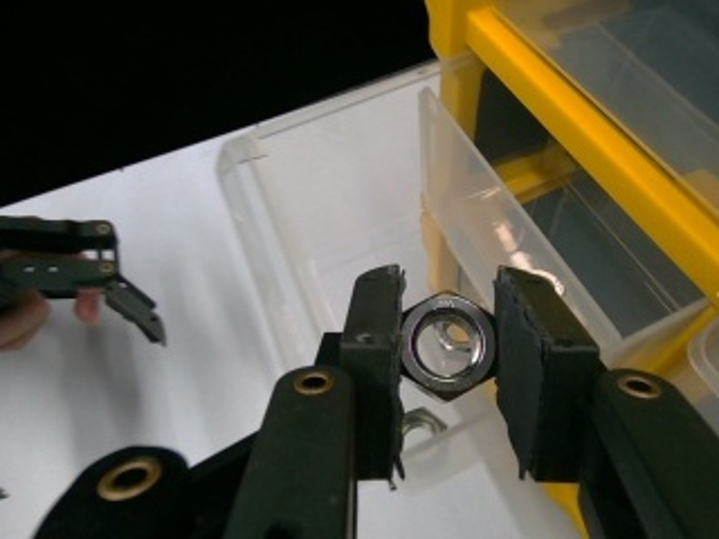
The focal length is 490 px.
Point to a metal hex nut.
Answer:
(443, 342)

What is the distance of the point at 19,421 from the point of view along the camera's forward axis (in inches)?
13.12

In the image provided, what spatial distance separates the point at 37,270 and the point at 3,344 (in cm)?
7.2

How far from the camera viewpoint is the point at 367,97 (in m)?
0.184

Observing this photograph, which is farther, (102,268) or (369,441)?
(102,268)

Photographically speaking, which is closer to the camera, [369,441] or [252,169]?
[369,441]

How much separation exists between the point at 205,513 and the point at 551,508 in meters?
0.265

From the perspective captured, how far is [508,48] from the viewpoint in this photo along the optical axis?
6.28 inches

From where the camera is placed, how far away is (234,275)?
37.7 cm

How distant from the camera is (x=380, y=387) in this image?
0.076 meters

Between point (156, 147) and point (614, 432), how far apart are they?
86.2 centimetres

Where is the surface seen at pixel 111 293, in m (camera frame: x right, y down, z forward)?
(-0.127, 0.012, 0.261)

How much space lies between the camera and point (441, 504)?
277mm

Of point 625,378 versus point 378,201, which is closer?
point 625,378

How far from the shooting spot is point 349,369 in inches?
3.00

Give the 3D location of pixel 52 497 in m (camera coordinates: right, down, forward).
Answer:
(-0.183, 0.137, 0.305)

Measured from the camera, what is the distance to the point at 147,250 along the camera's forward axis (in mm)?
397
